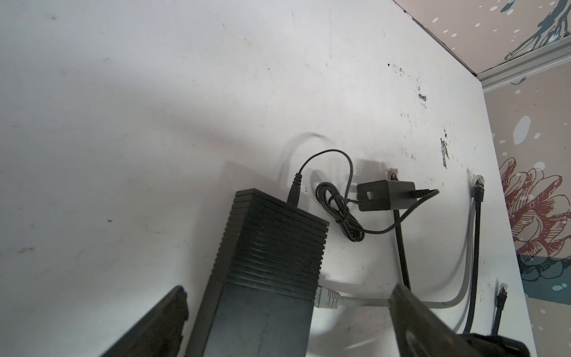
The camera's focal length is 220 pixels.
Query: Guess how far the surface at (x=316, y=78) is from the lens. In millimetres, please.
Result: 221 millimetres.
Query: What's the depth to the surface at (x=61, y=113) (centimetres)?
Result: 11.3 centimetres.
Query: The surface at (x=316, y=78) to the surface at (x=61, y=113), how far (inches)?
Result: 7.5 inches.
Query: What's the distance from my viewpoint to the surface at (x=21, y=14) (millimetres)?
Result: 109 millimetres.
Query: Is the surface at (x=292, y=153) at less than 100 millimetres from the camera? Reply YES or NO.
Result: NO.
